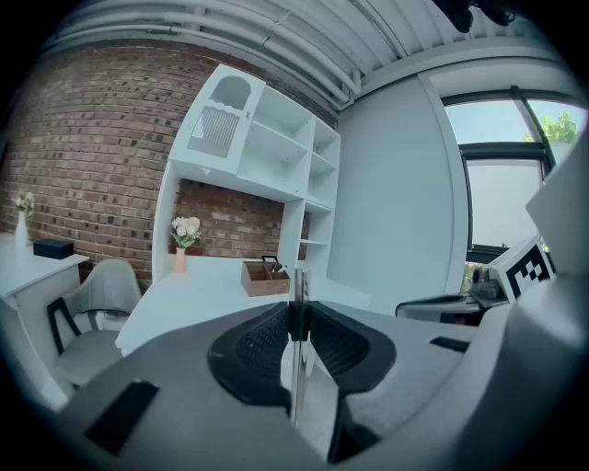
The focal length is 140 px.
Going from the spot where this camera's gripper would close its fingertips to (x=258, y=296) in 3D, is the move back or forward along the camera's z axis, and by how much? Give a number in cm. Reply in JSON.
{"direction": "forward", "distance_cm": 44.1}

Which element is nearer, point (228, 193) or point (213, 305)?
point (213, 305)

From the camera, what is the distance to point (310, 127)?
0.822 meters

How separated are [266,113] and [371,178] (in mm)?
862

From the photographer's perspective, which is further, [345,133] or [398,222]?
[345,133]

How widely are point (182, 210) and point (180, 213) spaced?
25 millimetres

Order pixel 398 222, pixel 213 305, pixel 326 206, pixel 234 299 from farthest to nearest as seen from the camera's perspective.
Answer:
1. pixel 326 206
2. pixel 398 222
3. pixel 234 299
4. pixel 213 305

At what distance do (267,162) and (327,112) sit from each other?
0.959 meters

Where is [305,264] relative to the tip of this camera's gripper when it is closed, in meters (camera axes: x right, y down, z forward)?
(0.068, 0.192, 1.024)

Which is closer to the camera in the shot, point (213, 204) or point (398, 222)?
point (398, 222)

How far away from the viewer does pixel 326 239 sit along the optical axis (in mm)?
999

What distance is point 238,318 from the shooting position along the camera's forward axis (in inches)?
2.81

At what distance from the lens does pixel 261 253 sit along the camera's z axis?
102.0 cm

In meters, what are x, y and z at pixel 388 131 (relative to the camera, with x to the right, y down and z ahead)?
(0.645, -0.724, 0.724)

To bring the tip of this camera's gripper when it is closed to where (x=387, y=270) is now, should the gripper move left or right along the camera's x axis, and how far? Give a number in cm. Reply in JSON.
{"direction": "right", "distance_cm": 50.9}

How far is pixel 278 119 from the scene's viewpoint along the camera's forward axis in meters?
0.846

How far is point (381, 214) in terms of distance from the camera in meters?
0.751

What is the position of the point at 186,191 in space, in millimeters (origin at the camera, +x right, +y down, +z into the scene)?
(-658, -260, 689)

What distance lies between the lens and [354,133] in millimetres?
943

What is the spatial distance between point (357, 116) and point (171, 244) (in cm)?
168.1

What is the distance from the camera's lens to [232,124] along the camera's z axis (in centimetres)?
52.2

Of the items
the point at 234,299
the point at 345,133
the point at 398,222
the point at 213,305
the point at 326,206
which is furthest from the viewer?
the point at 345,133

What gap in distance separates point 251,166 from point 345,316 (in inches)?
38.76

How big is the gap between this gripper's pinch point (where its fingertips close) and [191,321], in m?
0.424

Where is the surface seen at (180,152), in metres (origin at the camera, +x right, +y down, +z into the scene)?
(-0.465, -0.335, 0.417)

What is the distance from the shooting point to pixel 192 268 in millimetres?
675

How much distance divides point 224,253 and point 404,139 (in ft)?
4.572
